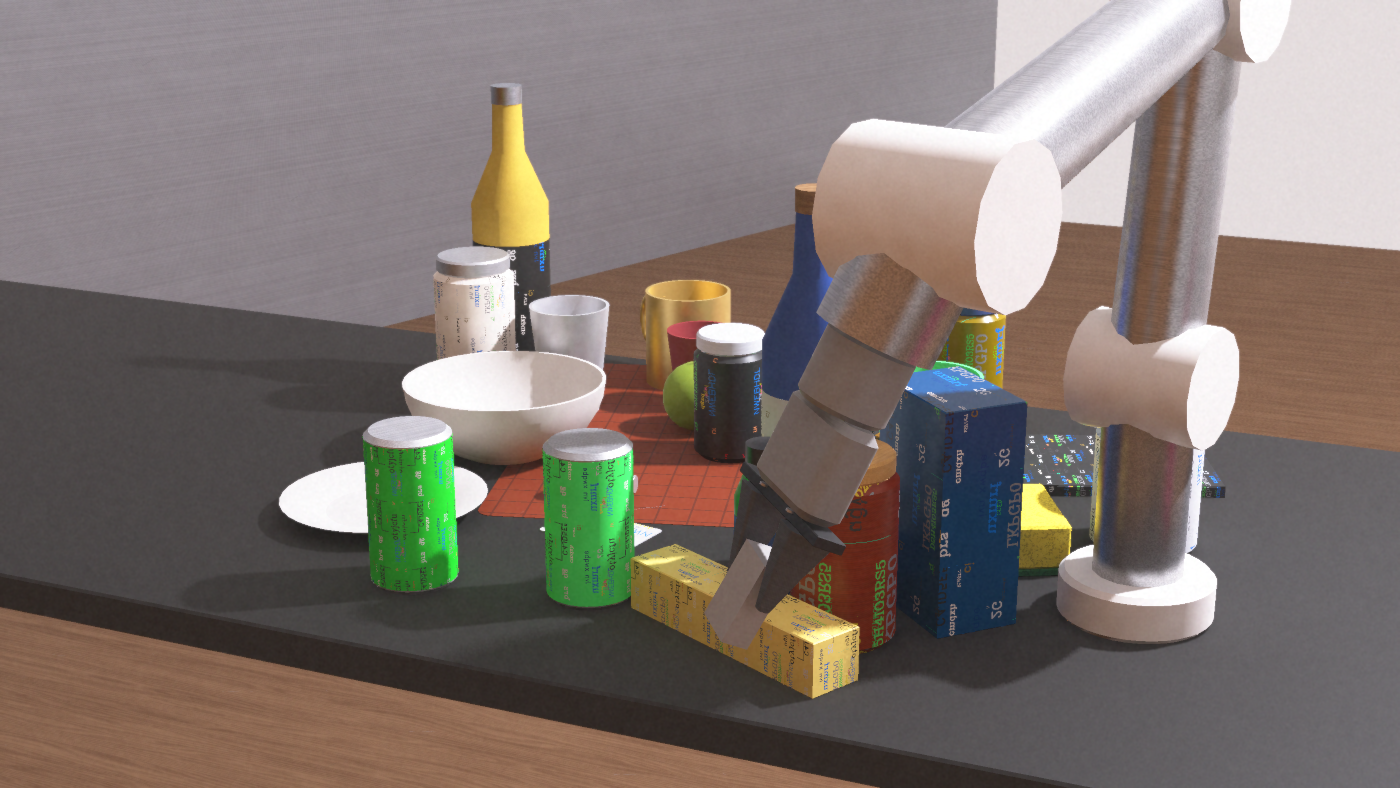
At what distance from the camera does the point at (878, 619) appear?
1.3 meters
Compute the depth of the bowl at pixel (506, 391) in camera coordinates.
1.8 meters
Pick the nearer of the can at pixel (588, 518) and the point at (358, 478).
the can at pixel (588, 518)
